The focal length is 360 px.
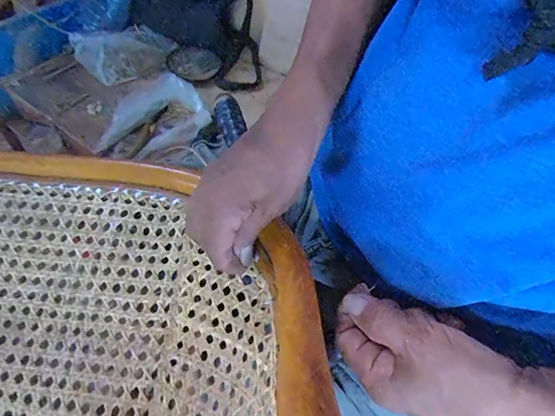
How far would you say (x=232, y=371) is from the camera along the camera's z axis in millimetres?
250

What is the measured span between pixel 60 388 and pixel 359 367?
0.771ft

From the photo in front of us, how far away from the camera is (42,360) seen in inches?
11.54

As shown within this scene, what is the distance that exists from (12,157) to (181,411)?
0.291 m

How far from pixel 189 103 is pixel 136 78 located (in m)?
0.136

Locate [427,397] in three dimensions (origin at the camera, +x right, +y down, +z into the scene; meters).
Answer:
(0.083, 0.105, 0.198)

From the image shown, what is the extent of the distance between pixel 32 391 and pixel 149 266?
0.130 meters

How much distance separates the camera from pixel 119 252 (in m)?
0.321

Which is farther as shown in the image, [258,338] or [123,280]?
[123,280]

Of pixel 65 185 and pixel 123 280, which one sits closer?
pixel 123 280

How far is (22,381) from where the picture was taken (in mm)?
288

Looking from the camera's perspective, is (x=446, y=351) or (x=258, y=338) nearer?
(x=446, y=351)

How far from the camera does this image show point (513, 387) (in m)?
0.188

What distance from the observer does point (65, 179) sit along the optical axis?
36.1 centimetres

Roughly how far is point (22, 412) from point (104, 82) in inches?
22.30

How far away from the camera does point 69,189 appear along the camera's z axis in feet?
1.145

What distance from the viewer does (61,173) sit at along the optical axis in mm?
362

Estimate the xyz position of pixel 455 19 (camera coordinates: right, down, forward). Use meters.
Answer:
(0.104, -0.110, 0.209)

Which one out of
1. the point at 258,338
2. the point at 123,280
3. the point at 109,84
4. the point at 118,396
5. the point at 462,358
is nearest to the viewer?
the point at 462,358

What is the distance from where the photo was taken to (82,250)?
0.326 m

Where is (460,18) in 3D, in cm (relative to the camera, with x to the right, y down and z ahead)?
(10.6, -11.0, 20.7)

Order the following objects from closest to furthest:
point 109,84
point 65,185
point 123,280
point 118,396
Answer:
point 118,396 → point 123,280 → point 65,185 → point 109,84

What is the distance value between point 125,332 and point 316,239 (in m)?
0.179
